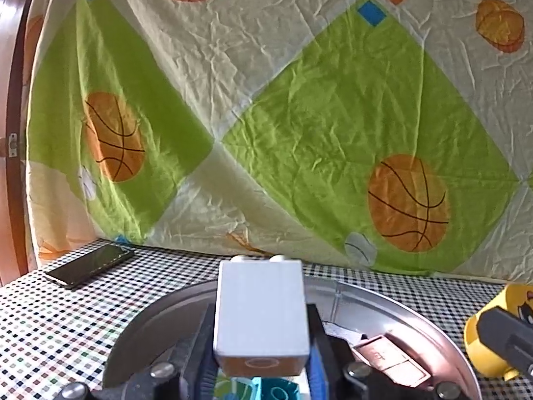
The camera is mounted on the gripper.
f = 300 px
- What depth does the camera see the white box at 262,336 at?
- approx. 95 mm
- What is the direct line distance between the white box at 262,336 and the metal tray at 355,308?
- approx. 233 mm
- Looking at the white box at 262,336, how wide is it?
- approx. 31 mm
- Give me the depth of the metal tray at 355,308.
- approx. 301 mm
